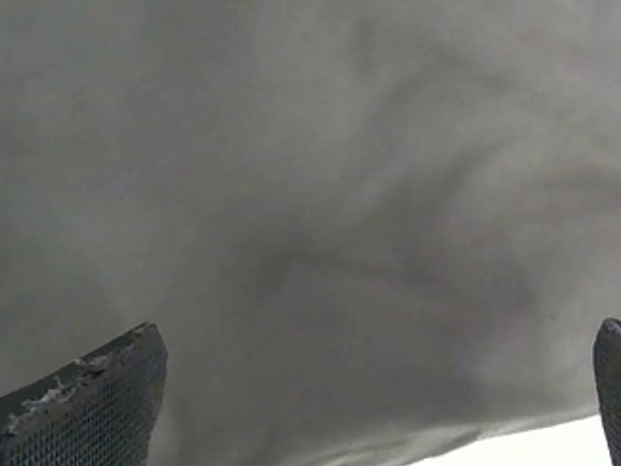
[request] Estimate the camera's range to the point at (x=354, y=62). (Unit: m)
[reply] 0.199 m
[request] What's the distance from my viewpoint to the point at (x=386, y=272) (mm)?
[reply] 203 mm
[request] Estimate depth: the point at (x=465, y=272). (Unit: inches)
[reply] 8.2 in
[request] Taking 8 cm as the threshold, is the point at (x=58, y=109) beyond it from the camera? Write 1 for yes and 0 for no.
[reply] 1
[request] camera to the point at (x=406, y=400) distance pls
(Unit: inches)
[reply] 8.1 in
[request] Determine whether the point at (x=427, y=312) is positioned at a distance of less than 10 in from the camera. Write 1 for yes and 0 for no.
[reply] 1
